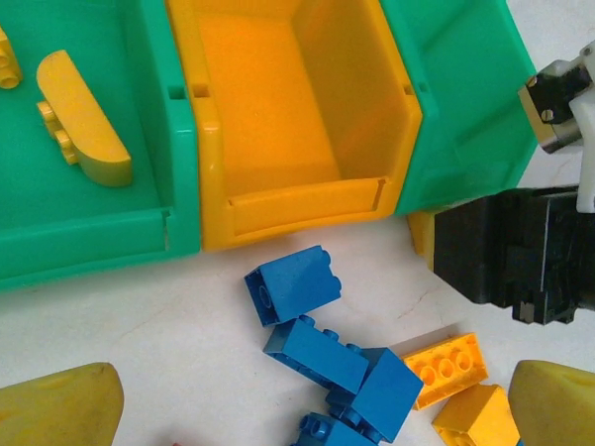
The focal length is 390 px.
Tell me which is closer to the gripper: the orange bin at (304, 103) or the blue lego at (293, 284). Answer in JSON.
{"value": "blue lego"}
